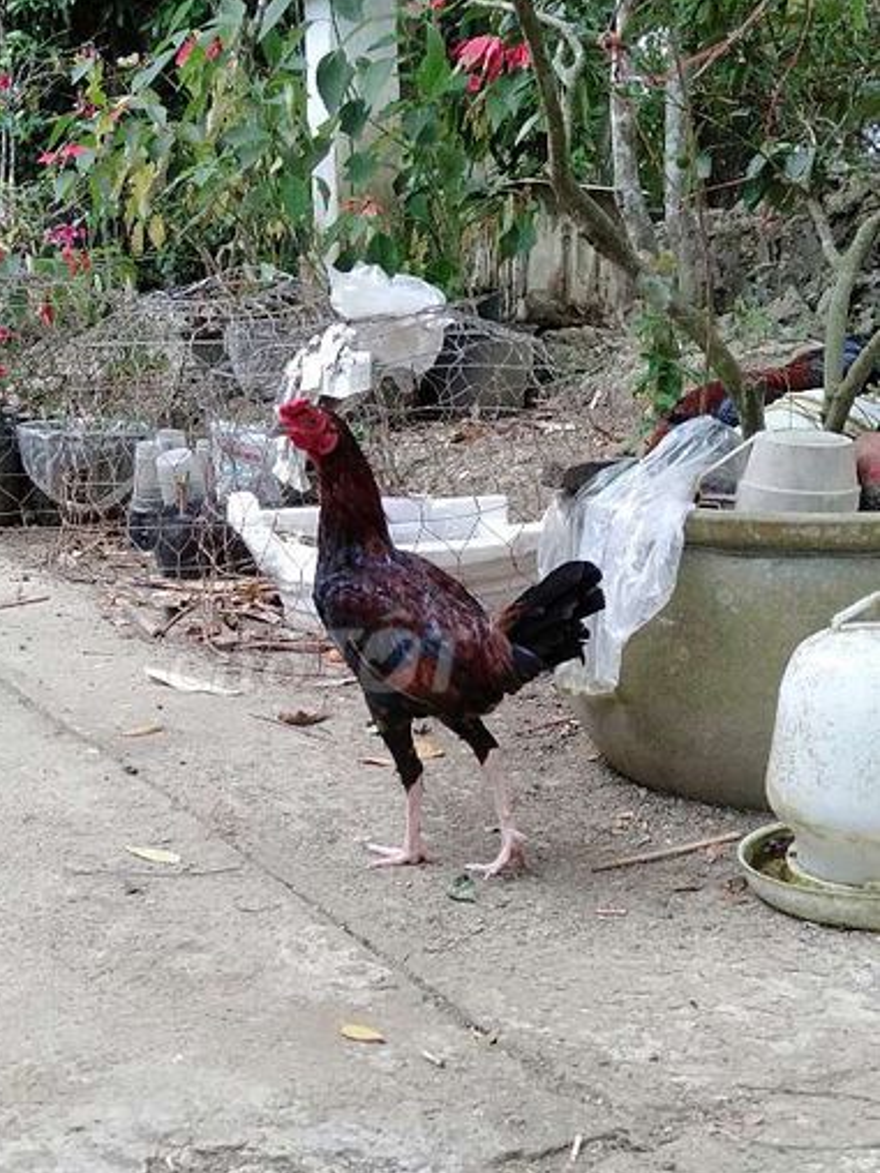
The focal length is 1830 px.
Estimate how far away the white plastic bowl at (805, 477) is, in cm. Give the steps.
Edges: (736, 487), (860, 487)
Actual size ≈ 23.9 cm
Size in the image = 860 − 736 = 124 px
Depth = focal length × actual size ÷ size in the image = 1830 × 23.9 ÷ 124 = 352.7 cm
